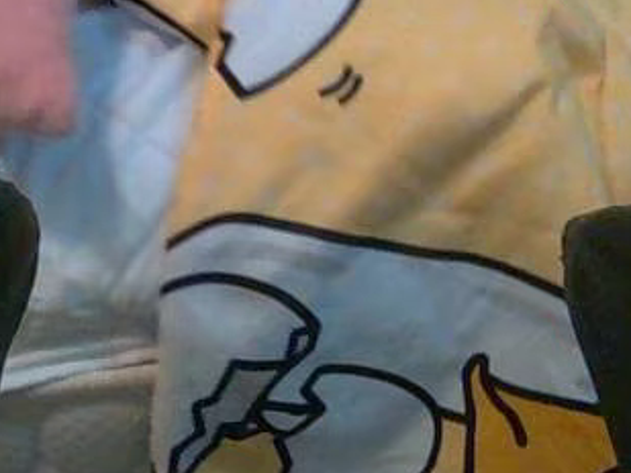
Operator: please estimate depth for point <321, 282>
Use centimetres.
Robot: Point <321, 282> sits about 41.9 cm away.
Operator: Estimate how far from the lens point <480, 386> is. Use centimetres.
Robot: Estimated at 44.4 cm.
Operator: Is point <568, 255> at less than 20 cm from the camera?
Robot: Yes.
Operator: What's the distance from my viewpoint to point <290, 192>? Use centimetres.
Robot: That's 41.4 cm.
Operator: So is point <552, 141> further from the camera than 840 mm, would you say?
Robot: No.
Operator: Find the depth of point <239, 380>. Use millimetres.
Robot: I'd estimate 427 mm.
